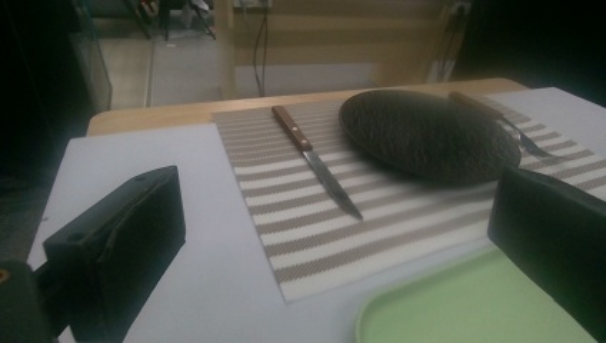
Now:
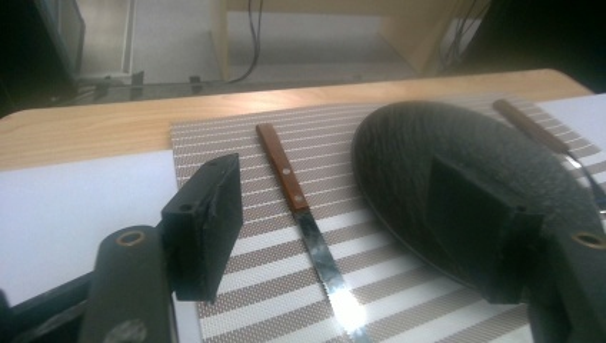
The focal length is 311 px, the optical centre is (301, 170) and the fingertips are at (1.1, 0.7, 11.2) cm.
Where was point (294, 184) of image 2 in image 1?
[300, 135]
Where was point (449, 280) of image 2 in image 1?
[414, 184]
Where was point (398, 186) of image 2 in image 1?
[372, 132]
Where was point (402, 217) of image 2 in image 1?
[376, 146]
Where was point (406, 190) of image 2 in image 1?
[378, 134]
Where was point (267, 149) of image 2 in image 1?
[281, 119]
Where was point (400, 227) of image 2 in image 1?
[375, 149]
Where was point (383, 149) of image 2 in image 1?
[361, 114]
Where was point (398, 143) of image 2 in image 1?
[372, 113]
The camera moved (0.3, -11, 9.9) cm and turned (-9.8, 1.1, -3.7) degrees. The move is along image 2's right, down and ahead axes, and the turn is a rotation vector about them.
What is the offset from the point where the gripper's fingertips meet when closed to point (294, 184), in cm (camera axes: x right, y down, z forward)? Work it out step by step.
Same point in image 1: (300, 135)
Lens distortion: small
With the camera's turn undone = (300, 135) rotated by (9.8, -1.1, 3.7) degrees = (298, 79)
Parallax in y = 79 - 184 = -105 px
Pixels from centre = 79 - 170 = -91 px
Depth = (focal length × move down - pixels from centre × move ahead) / parallax = (311 × (-11) - (-91) × 9.9) / (-105) = (-3421 - (-900.9)) / (-105) = -2520.1 / (-105) = 24.0 cm
Right of the camera = (x - centre x) × depth / focal length = (294 - 301) × 24.0 / 311 = -0.5 cm
Down from the camera = (y - centre y) × depth / focal length = (184 - 170) × 24.0 / 311 = 1.1 cm
From the fingertips = (right, down, depth) - fingertips = (-0.5, 1.1, 24.0) - (1.1, 0.7, 11.2) = (-1.6, 0.4, 12.8) cm
Would the fingertips close on that exact spot? no
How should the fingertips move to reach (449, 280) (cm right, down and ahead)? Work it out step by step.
Same point in image 1: (414, 184)
Lens distortion: small
With the camera's turn undone = (414, 184) rotated by (9.8, -1.1, 3.7) degrees = (408, 138)
Parallax in y = 138 - 280 = -142 px
Pixels from centre = 138 - 170 = -32 px
Depth = (focal length × move down - pixels from centre × move ahead) / parallax = (311 × (-11) - (-32) × 9.9) / (-142) = (-3421 - (-316.8)) / (-142) = -3104.2 / (-142) = 21.9 cm
Right of the camera ≈ 10.5 cm
Down from the camera ≈ 7.8 cm
From the fingertips = (right, down, depth) - fingertips = (10.5, 7.8, 21.9) - (1.1, 0.7, 11.2) = (9.4, 7.1, 10.7) cm
Would the fingertips close on that exact spot? no
